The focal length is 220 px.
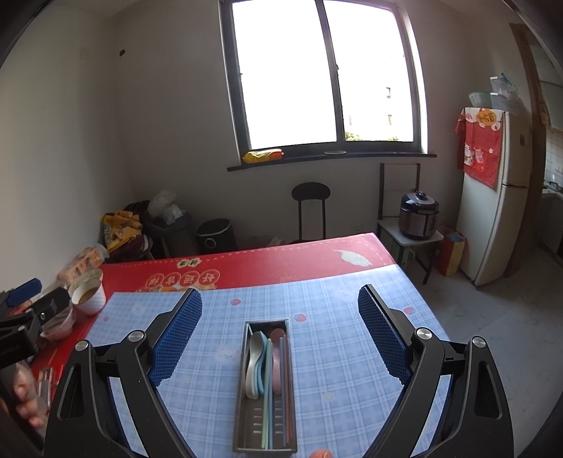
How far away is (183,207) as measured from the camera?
1.417m

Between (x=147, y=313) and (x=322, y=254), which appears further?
(x=322, y=254)

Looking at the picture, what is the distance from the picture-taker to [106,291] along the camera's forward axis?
62.6 cm

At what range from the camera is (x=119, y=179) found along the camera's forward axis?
1.160m

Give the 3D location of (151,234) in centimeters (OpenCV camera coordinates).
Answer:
(-75.7, 0.5, 114.7)

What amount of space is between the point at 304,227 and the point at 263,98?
0.941 metres

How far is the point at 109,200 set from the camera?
106.3cm

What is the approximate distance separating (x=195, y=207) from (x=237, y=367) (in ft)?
4.070

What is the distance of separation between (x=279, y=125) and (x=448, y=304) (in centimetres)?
175.2

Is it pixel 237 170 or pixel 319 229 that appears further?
pixel 319 229

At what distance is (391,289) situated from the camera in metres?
0.506

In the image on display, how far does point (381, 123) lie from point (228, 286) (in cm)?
154.9

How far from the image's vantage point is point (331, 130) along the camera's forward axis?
1.380m

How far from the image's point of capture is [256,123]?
4.430 ft

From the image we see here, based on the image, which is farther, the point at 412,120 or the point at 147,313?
the point at 412,120

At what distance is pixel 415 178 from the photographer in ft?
4.528

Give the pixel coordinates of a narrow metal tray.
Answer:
(243, 380)

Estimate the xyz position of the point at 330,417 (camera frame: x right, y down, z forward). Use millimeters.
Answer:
(89, 306, 259)
